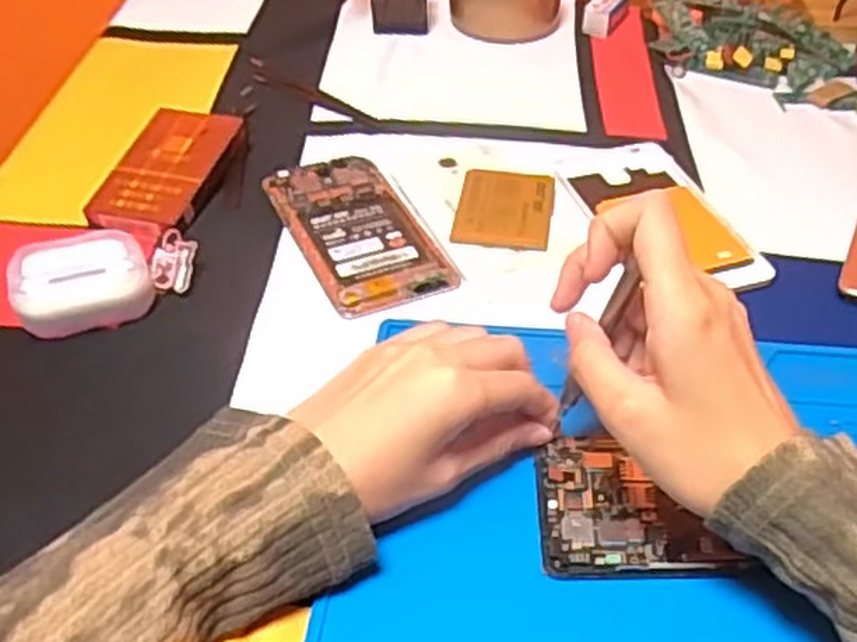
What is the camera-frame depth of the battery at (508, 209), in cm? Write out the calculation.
Opposite edges: (457, 204), (552, 214)
True span across the view ≈ 5.6 cm
Apparent span = sqrt((552 - 457)^2 + (214 - 204)^2) = 96 px
Focal length ≈ 890 px
Depth = focal length * true span / apparent span = 890 * 5.6 / 96 = 51.9 cm
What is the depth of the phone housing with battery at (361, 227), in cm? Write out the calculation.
Opposite edges: (316, 162), (404, 304)
True span across the view ≈ 9.6 cm
Apparent span = sqrt((404 - 316)^2 + (304 - 162)^2) = 167 px
Depth = focal length * true span / apparent span = 890 * 9.6 / 167 = 51.2 cm
